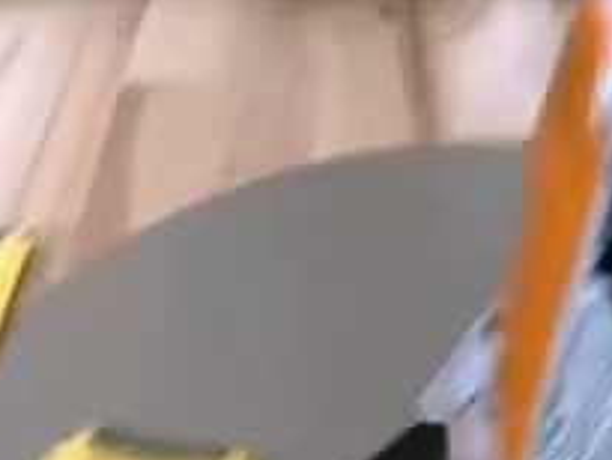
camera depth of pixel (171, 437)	31.7 cm
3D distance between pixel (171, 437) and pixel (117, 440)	1.6 cm
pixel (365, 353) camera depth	33.3 cm
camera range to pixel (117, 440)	31.6 cm
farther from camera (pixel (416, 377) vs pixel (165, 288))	pixel (165, 288)
